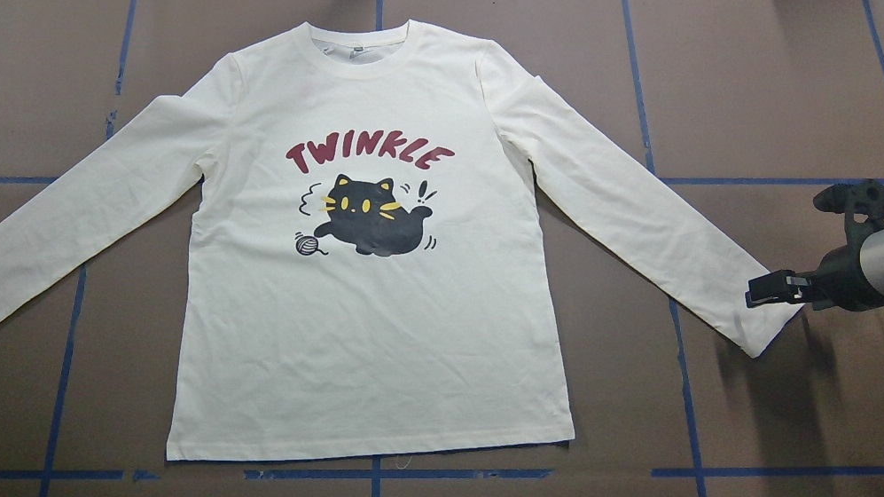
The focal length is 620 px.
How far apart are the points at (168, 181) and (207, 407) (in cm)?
32.7
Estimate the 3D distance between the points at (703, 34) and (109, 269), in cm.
97.4
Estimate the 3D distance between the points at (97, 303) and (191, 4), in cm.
51.3
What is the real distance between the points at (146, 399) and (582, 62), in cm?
80.3
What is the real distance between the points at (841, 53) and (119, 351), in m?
1.171
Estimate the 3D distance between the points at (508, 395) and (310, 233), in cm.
34.3
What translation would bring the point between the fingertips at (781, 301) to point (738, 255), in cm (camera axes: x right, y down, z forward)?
-2.7, -6.0, 5.3
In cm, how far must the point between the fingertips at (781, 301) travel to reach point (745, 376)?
10.9
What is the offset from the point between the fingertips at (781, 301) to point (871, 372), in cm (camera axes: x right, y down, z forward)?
12.4, 9.4, 0.9
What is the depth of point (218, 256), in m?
0.856
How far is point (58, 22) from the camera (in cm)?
99.3
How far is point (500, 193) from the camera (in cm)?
88.9
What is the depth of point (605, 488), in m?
0.756
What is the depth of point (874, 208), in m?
0.668
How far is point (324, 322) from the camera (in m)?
0.825
